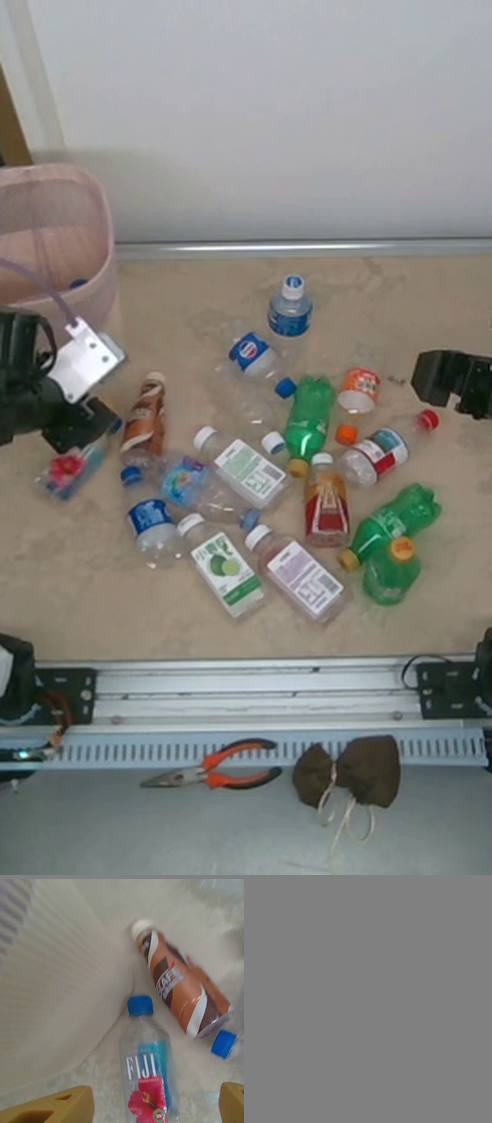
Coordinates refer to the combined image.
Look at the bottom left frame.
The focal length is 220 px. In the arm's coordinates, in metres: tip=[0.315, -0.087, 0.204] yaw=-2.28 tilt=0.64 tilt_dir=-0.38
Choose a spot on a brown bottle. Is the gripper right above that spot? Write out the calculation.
Brown bottle: pixel (180, 986)
Spot straight below the gripper: (189, 1061)
Error right in the image ≈ -0.004 m
Error up in the image ≈ 0.080 m
Image right, in the arm's axes = (cos(yaw), sin(yaw)) = (cos(-2.28), sin(-2.28)) = (-0.651, -0.759)
Image up, in the arm's axes = (-sin(yaw), cos(yaw)) = (0.759, -0.651)
Move = error right × image right + error up × image up = -0.004 × (-0.651, -0.759) + 0.080 × (0.759, -0.651) = (0.063, -0.049) m
Target = tip + move = (0.315, -0.087) + (0.063, -0.049) = (0.378, -0.136) m
Length of the move = √(0.063² + (-0.049)²) = 0.080 m
Lined up (within 0.02 m)? 0.080 ≥ 0.02, so no
